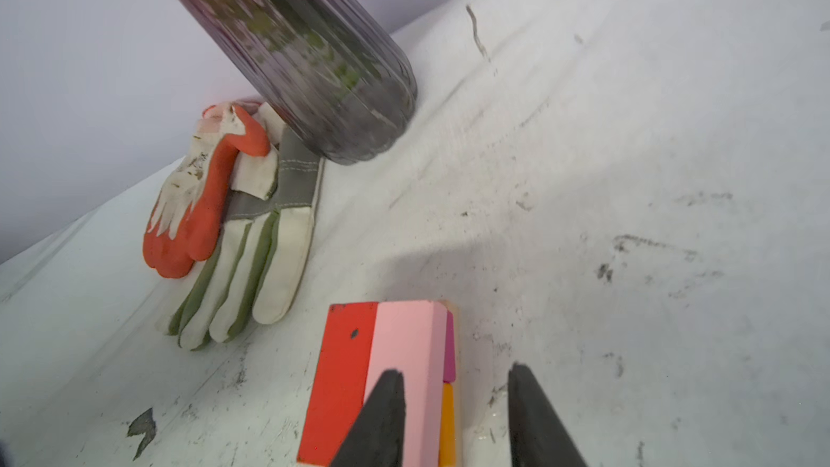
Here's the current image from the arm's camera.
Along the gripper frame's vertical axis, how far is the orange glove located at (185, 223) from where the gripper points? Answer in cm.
8.2 cm down
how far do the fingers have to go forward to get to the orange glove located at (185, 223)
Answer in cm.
approx. 20.1 cm
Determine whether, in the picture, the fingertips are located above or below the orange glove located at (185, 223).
below
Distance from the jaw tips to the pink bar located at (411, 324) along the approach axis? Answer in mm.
approx. 49 mm
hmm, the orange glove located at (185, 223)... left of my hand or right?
left
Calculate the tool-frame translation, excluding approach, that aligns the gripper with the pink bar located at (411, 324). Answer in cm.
1.6 cm left, then 3.3 cm down
